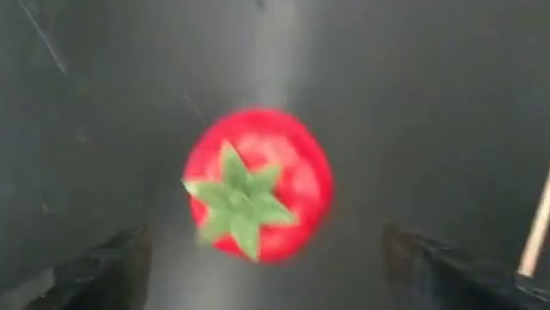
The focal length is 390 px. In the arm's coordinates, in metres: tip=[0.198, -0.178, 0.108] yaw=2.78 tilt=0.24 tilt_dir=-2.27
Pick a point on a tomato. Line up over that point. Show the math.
Tomato: pixel (257, 184)
Where the gripper would land: (249, 203)
Offset right in the image ≈ 0.002 m
Offset up in the image ≈ 0.008 m
Image right, in the arm's axes = (cos(yaw), sin(yaw)) = (cos(2.78), sin(2.78)) = (-0.935, 0.354)
Image up, in the arm's axes = (-sin(yaw), cos(yaw)) = (-0.354, -0.935)
Move = offset right × image right + offset up × image up = 0.002 × (-0.935, 0.354) + 0.008 × (-0.354, -0.935) = (-0.005, -0.007) m
New position = tip + move = (0.198, -0.178) + (-0.005, -0.007) = (0.193, -0.185) m
Length of the move = √((-0.005)² + (-0.007)²) = 0.009 m
Lined up before moving (within 0.02 m)? 0.009 < 0.02, so yes
